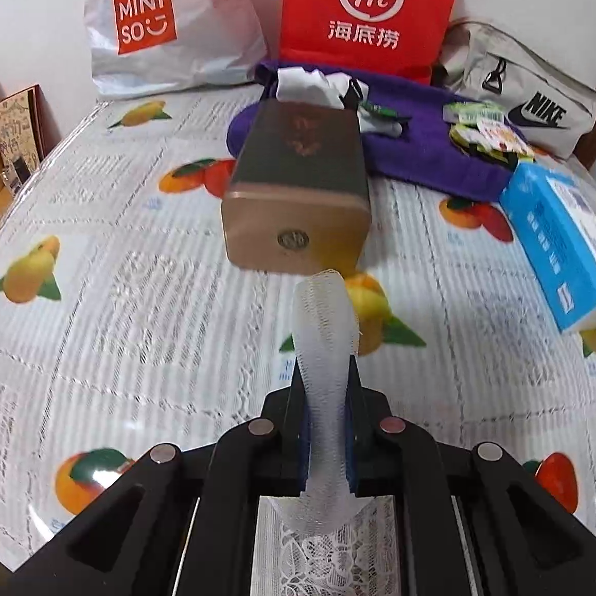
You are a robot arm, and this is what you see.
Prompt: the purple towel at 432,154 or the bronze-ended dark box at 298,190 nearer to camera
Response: bronze-ended dark box

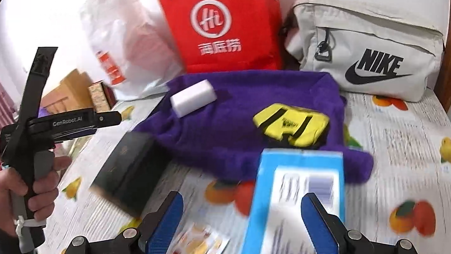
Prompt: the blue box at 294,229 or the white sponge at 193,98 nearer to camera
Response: blue box

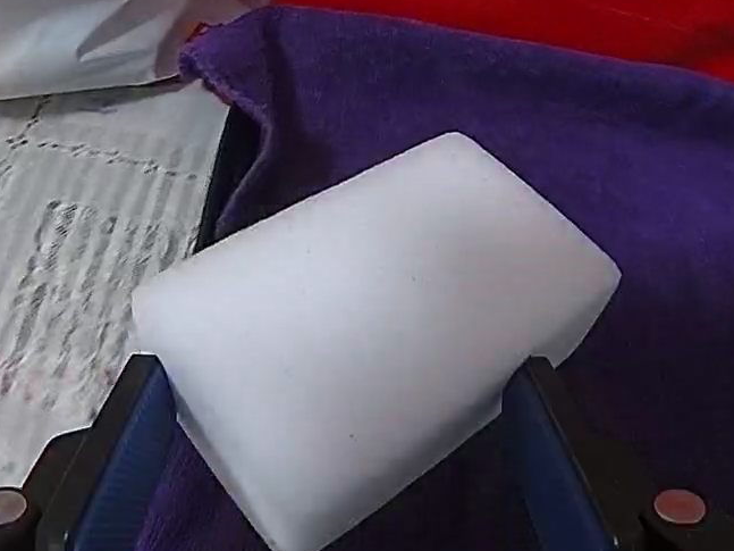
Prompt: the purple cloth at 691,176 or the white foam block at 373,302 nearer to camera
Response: white foam block

